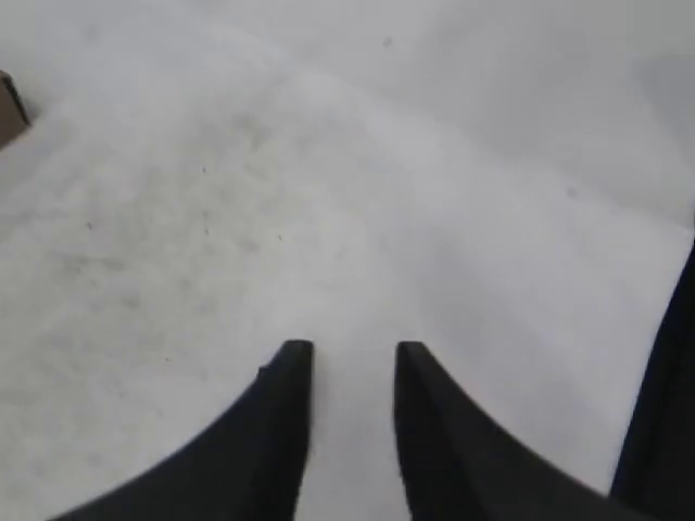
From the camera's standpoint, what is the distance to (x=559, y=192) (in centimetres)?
35.0

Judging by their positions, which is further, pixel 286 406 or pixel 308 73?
pixel 308 73

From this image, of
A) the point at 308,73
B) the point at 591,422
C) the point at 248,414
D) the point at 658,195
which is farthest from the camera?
the point at 308,73

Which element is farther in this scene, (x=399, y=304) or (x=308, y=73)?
(x=308, y=73)

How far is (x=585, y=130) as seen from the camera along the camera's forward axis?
0.384 metres

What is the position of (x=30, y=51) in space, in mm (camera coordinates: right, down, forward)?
(-230, -135, 393)

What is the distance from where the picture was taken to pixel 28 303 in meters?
0.282

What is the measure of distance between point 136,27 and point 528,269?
33.9 cm

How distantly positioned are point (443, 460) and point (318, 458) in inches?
7.50

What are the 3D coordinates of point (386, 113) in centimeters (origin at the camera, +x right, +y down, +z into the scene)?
(2.7, -8.8, 38.2)

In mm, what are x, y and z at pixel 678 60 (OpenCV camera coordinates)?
(267, -144, 438)

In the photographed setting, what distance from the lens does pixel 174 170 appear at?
0.338 metres

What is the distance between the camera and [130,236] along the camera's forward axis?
1.014ft

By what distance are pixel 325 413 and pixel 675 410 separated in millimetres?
176

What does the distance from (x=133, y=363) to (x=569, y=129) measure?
1.050 feet

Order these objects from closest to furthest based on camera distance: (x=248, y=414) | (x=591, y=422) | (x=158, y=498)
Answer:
(x=158, y=498) < (x=248, y=414) < (x=591, y=422)

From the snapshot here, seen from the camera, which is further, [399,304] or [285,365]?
[399,304]

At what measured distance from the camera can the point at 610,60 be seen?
0.433 metres

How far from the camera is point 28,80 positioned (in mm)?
376

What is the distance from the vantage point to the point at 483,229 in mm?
329

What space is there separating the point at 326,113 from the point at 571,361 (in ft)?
0.732

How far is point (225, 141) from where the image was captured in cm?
35.5

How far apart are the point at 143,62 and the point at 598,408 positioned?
14.56 inches
